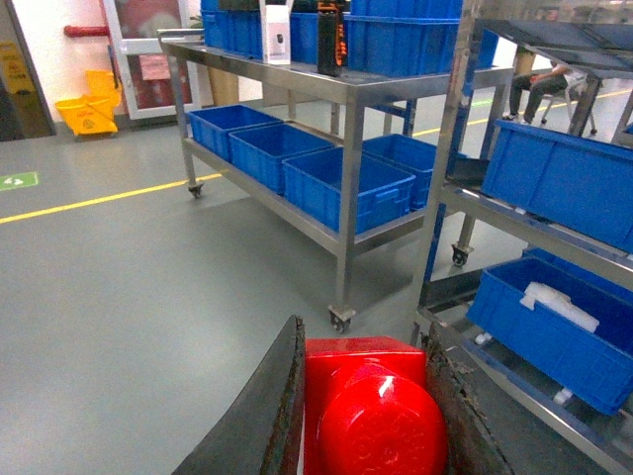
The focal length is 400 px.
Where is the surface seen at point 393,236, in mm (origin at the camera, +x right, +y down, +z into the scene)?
(259, -43, 1450)

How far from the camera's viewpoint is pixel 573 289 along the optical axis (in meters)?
1.256

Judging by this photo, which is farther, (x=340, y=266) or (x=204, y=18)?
(x=204, y=18)

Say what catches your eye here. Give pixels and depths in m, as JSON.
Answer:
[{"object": "red block", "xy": [376, 416], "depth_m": 0.073}, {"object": "shelf", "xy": [445, 147], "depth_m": 0.965}]

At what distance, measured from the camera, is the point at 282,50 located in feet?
4.882

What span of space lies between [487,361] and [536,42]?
31.98 inches

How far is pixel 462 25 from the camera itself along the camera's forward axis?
0.846 metres

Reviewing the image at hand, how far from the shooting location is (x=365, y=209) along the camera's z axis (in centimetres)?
134.2

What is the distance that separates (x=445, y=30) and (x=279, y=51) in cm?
60.7

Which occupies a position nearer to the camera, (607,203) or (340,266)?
(607,203)

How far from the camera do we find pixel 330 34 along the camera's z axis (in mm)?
1180

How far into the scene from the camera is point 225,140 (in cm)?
192.3

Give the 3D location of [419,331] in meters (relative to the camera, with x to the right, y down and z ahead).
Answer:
(0.317, 0.270, 1.290)

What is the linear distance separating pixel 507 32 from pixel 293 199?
90.9cm

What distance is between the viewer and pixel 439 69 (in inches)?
50.72

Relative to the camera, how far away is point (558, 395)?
0.987 meters

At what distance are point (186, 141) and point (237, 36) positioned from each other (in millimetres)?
736

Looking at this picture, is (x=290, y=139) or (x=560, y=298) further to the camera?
(x=290, y=139)
